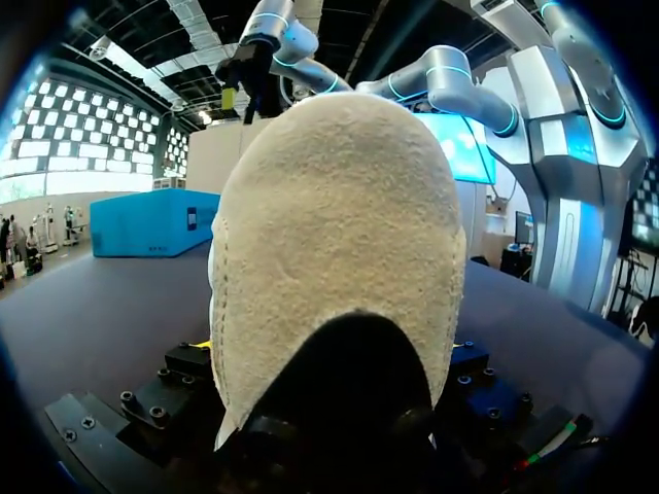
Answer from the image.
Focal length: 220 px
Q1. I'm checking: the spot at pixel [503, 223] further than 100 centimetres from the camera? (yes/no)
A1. yes

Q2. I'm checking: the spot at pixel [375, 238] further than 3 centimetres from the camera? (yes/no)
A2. yes

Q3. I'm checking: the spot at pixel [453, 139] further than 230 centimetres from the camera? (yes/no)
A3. no

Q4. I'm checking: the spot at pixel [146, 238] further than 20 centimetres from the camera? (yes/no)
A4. yes

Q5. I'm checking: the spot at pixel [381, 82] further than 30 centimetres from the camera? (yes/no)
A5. yes

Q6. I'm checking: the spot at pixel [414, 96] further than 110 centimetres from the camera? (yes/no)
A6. no

